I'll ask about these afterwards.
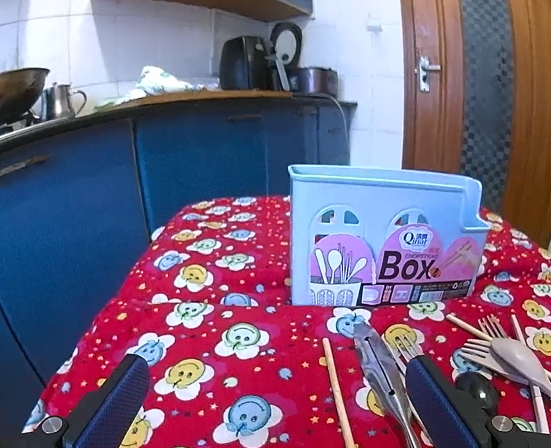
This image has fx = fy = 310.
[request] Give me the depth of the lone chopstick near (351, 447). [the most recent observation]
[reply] 0.131 m
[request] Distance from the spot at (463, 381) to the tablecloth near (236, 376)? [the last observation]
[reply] 0.154 m
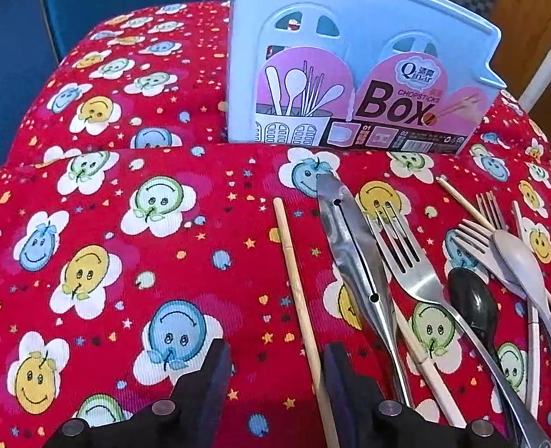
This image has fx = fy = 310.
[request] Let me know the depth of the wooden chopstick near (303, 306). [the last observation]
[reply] 0.130 m
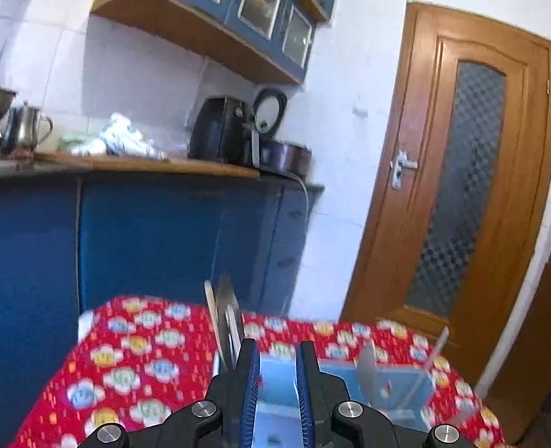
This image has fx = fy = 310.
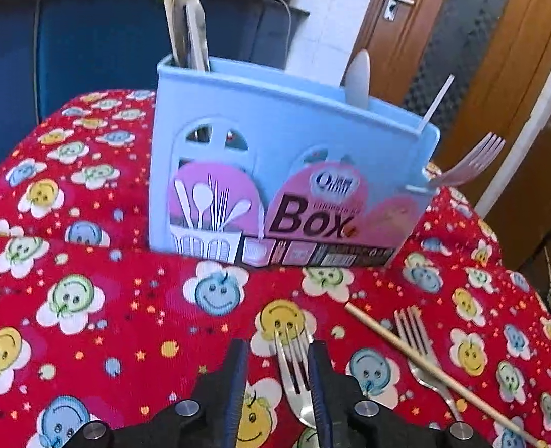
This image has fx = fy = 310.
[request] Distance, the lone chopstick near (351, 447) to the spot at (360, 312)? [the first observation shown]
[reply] 0.129 m
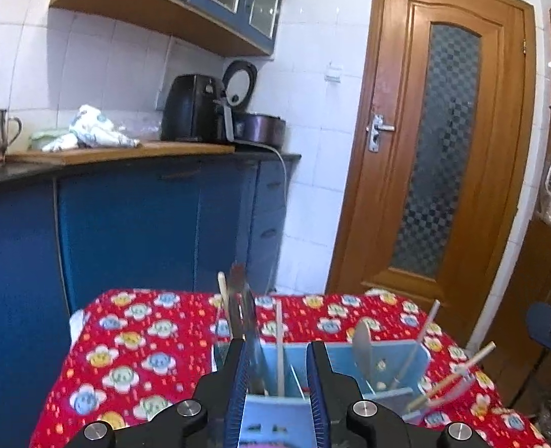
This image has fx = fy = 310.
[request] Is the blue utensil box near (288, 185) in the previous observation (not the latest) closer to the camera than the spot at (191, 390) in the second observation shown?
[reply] No
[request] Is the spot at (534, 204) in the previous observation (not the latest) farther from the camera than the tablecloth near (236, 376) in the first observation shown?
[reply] Yes
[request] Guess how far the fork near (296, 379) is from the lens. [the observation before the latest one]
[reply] 0.141 m
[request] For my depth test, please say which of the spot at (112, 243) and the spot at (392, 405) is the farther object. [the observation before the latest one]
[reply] The spot at (112, 243)
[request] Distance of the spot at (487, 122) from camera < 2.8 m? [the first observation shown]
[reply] Yes
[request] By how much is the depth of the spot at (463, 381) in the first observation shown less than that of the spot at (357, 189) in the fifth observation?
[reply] 1.314 m
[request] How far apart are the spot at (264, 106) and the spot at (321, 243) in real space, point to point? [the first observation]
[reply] 0.816 m
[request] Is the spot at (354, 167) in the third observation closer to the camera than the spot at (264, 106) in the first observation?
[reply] No
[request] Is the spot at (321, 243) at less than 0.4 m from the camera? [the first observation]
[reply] Yes
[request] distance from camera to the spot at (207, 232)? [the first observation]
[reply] 0.414 m
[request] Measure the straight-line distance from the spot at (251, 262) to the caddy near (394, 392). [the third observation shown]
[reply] 0.977 m
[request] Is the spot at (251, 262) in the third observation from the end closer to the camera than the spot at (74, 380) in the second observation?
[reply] No
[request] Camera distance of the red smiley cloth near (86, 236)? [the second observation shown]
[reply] 0.142 m
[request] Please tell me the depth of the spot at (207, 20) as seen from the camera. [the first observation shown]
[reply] 1.256 m
